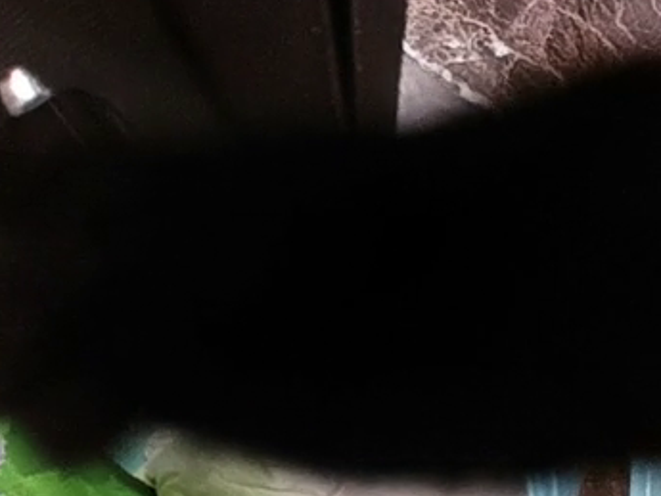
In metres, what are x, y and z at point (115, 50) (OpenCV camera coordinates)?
(-0.015, -0.014, 0.042)

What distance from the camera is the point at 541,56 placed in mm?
252

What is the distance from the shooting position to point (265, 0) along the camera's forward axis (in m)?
0.046

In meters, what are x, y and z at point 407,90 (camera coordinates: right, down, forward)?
(0.031, -0.064, 0.263)

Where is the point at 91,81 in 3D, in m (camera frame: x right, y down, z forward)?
(-0.018, -0.013, 0.046)

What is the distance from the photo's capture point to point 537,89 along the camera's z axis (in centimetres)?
24.9

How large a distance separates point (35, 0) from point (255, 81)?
0.018 m

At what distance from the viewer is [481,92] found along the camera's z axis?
0.255 m

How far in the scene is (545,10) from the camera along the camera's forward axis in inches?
10.09

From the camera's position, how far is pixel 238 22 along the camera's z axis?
0.145ft

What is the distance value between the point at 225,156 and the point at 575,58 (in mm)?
234

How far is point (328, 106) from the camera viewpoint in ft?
0.194

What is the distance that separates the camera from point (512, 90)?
0.824 ft

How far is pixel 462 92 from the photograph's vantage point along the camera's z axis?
0.844ft
